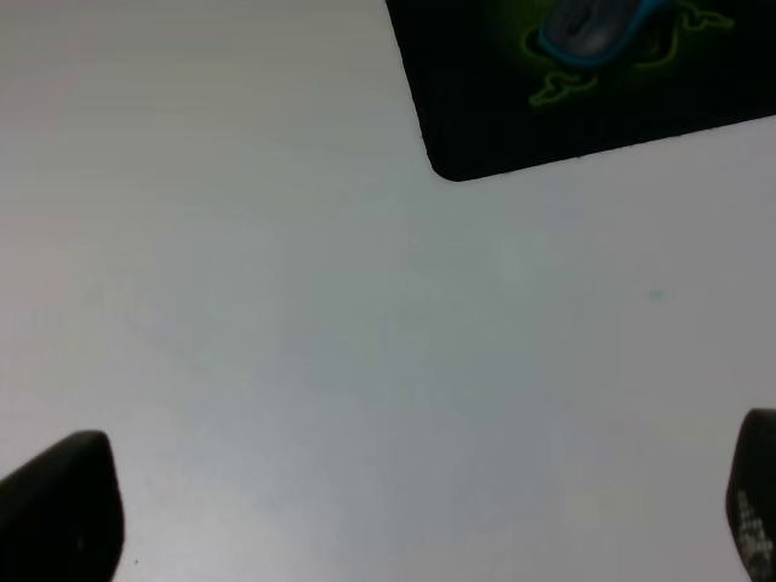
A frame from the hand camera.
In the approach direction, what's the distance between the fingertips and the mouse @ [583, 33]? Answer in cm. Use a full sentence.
In the gripper's forward direction, the gap from the tips to the mouse @ [583, 33] measures 40.2 cm.
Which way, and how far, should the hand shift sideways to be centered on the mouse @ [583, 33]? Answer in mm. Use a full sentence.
Compared with the fingertips, the mouse @ [583, 33] sits off to the side by 121 mm to the right.
